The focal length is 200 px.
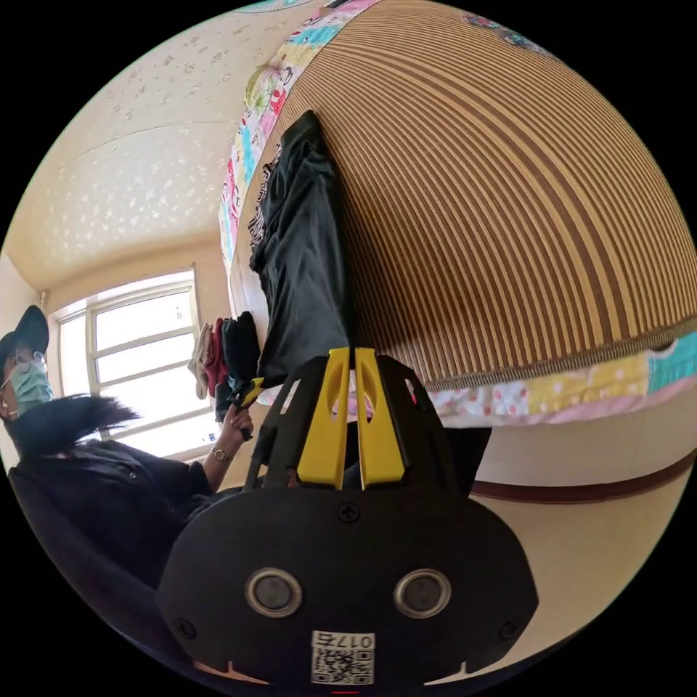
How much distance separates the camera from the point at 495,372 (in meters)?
0.178

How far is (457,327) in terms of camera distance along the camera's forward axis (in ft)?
0.663

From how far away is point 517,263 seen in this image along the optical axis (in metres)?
0.133

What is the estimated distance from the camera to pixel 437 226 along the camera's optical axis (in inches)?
7.33

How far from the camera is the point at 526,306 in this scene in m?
0.139

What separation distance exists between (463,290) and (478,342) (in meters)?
0.056

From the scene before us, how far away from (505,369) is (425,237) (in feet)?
0.550

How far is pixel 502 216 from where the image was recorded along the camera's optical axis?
4.92 inches

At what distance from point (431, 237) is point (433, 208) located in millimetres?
35

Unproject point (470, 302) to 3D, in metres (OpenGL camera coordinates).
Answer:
(0.131, 0.055, -0.183)

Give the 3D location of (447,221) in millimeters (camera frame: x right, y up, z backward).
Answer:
(111, 144, -175)

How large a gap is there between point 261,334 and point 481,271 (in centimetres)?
85.2

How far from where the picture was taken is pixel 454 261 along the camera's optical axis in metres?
0.184

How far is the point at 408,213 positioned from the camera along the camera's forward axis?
0.203m
